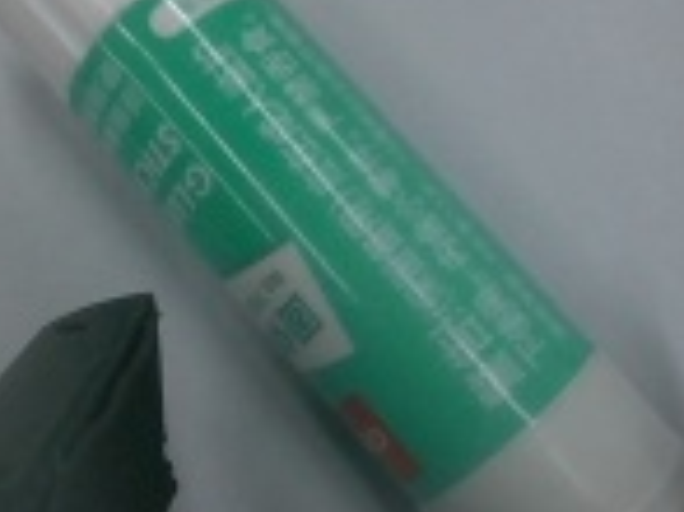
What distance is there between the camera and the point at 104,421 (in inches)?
3.05

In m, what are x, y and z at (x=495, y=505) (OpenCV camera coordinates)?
(0.015, 0.024, 0.097)

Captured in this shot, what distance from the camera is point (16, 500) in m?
0.07

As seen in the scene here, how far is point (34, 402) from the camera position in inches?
3.02

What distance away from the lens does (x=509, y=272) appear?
10.1 cm

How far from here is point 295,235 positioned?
98 millimetres

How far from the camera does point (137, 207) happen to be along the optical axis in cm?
12.3

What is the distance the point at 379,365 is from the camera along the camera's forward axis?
0.321 ft

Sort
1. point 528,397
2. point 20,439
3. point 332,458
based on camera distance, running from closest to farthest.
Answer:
point 20,439, point 528,397, point 332,458

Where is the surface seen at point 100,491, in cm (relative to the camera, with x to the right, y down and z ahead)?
(-1.8, 1.8, 7.6)

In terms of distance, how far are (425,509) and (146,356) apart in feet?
0.11

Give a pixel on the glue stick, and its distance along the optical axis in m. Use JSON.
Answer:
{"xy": [365, 281], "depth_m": 0.097}

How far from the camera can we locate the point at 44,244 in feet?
0.40

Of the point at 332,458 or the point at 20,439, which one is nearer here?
the point at 20,439

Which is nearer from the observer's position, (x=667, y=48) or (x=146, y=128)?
(x=146, y=128)

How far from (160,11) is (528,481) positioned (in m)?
0.06

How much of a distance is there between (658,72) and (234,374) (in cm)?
6.5

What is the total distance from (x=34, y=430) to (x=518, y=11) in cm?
8.3
